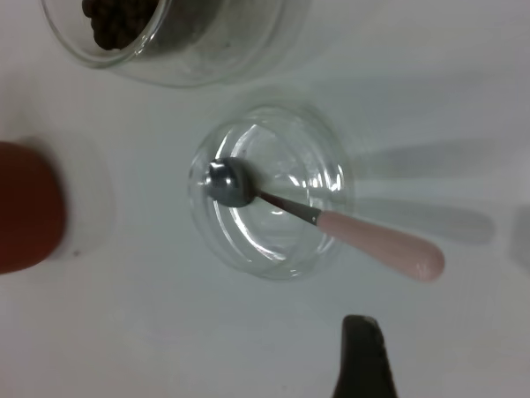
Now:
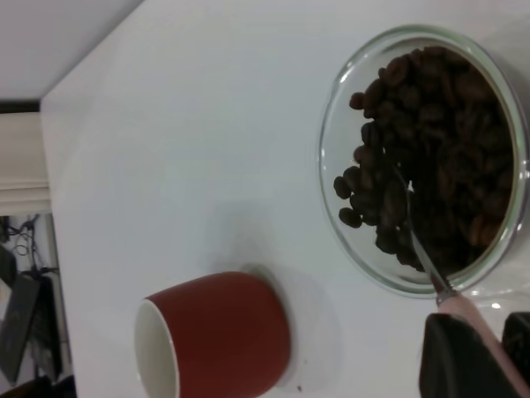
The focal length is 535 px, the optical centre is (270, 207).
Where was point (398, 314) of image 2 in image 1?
[158, 151]
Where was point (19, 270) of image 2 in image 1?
out of view
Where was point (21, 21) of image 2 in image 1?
out of view
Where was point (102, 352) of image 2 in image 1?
out of view
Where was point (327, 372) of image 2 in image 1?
[100, 228]
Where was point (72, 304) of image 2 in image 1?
out of view
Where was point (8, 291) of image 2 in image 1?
out of view
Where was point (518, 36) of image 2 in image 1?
out of view
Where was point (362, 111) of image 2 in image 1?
out of view
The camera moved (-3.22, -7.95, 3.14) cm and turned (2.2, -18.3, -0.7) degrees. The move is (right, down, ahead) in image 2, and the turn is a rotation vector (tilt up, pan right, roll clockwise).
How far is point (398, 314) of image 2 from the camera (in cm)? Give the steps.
Match in image 1: (158, 151)
Lens distortion: small
Without the rotation = (158, 151) rotated by (-2.2, 18.3, 0.7) degrees = (331, 172)
Shift in y = 172 - 314 = -142 px
Pixels from centre = 172 - 207 = -35 px
Depth = (focal length * move down - pixels from centre * move ahead) / shift = (535 * (-7.95) - (-35) * 3.14) / (-142) = (-4253.25 - (-109.9)) / (-142) = -4143.35 / (-142) = 29.2 cm
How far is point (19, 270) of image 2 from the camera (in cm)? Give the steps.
Match in image 1: out of view, so can't triangulate
Depth by eye ~ 159.0 cm
